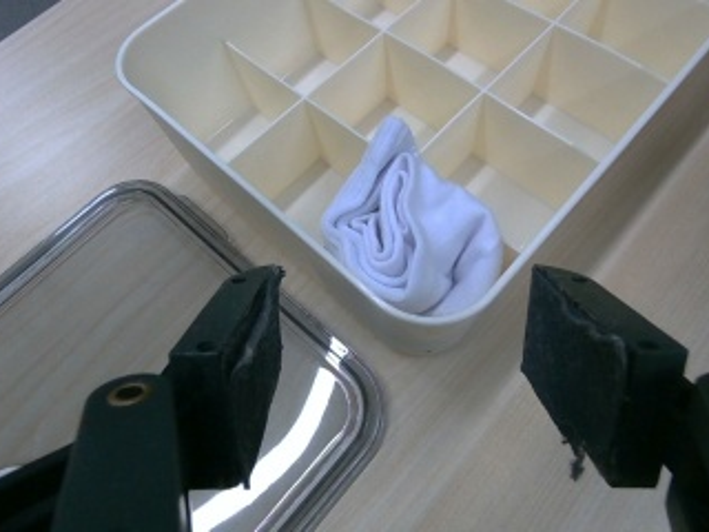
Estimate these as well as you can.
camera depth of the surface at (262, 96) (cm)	27.0
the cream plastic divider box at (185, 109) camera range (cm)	26.1
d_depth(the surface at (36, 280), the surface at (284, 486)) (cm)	5.1
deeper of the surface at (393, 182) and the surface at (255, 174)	surface at (255, 174)
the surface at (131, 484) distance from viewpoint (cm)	5.3
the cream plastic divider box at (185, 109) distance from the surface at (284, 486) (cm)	19.7
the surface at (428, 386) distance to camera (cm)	22.3
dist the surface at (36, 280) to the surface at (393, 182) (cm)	20.6
